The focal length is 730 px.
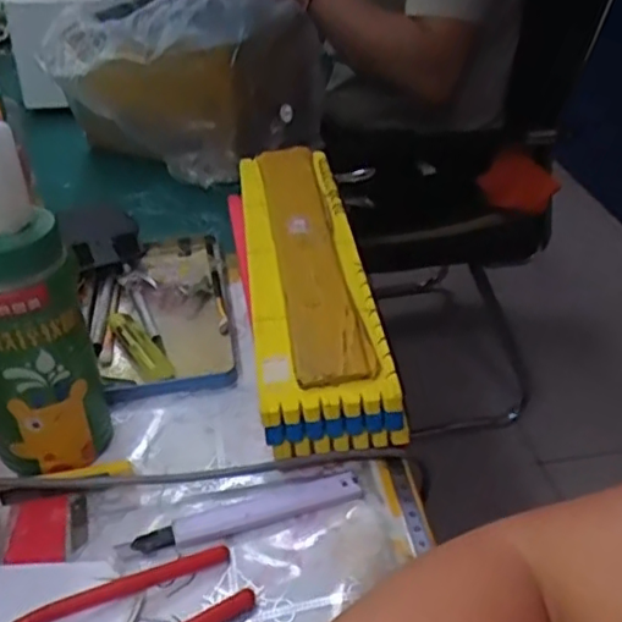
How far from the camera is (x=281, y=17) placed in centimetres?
70.1

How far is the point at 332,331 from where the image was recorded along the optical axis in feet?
1.425

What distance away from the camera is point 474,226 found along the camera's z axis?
1.067m

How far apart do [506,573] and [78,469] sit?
250 mm

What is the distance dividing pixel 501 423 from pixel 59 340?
1.045 metres

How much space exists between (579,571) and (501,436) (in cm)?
106.7

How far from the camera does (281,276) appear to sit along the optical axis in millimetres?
489

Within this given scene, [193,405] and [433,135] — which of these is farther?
[433,135]

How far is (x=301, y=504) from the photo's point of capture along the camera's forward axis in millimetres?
397

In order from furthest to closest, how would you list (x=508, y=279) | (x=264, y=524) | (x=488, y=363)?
(x=488, y=363)
(x=508, y=279)
(x=264, y=524)

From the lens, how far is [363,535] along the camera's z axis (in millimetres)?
382

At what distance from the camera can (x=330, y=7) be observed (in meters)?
0.860

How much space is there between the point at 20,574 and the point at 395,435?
0.209 m

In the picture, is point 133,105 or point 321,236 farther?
point 133,105

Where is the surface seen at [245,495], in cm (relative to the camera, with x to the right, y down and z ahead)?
(-3.7, 10.3, 40.7)

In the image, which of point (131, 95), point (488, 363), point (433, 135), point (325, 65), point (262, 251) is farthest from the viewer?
point (488, 363)

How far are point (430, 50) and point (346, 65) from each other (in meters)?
0.135

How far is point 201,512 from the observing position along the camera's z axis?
1.290 feet

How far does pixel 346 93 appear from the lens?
0.964 metres

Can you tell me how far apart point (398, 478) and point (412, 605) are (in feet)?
0.539

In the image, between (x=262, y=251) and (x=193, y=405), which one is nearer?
(x=193, y=405)

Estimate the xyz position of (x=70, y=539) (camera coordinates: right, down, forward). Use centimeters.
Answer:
(-12.9, 12.2, 38.9)

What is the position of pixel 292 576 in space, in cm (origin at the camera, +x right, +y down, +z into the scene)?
(-0.9, 13.3, 36.5)
